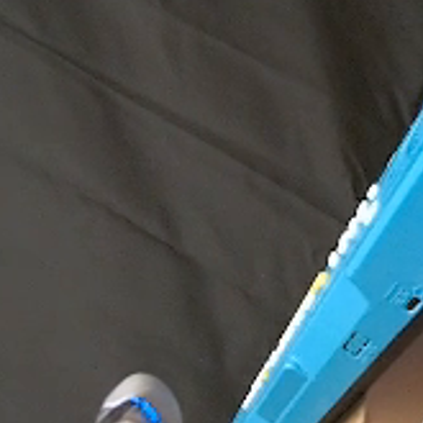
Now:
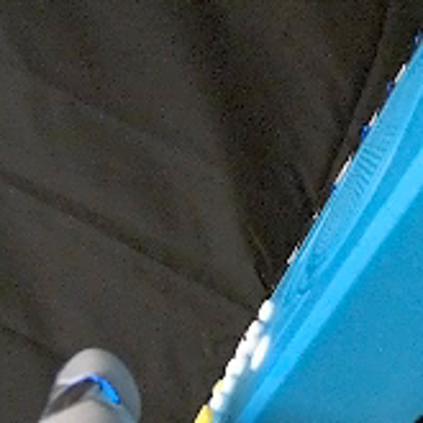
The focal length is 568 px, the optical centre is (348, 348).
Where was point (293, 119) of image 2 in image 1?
[391, 48]
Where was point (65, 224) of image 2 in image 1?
[193, 145]
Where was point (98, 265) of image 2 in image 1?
[220, 181]
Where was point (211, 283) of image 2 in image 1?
[310, 197]
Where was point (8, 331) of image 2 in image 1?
[149, 236]
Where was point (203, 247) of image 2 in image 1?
[307, 167]
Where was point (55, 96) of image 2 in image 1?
[186, 31]
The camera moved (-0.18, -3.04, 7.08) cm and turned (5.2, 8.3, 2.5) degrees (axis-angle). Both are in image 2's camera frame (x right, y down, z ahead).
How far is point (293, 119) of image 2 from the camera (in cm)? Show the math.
Same point in image 1: (391, 48)
Lens distortion: small, but non-square pixels can throw off triangulation
Estimated depth ≈ 56.8 cm
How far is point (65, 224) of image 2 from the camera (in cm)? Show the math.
Same point in image 1: (193, 145)
Lens distortion: small, but non-square pixels can throw off triangulation
Estimated depth ≈ 50.0 cm
